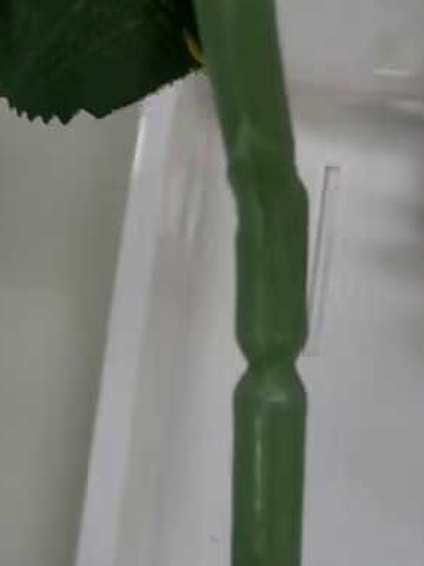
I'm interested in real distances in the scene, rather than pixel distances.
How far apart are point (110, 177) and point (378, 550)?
7.09 inches

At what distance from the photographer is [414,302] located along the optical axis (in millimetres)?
220

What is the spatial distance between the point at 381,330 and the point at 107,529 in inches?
4.85

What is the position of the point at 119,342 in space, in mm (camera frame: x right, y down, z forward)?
(-31, 21, 201)

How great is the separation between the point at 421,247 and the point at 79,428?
0.151 m

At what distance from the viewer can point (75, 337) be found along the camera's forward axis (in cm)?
23.7

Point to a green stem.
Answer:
(264, 303)

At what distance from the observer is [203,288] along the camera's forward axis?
233 millimetres

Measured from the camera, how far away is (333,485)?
213 millimetres

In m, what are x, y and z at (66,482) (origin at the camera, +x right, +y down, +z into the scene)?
(-0.058, 0.079, 0.229)

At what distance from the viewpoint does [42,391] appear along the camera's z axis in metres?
0.235

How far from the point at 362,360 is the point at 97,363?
104 millimetres

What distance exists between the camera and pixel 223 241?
23.4 centimetres

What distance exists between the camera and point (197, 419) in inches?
8.83

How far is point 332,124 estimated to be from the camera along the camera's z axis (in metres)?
0.237
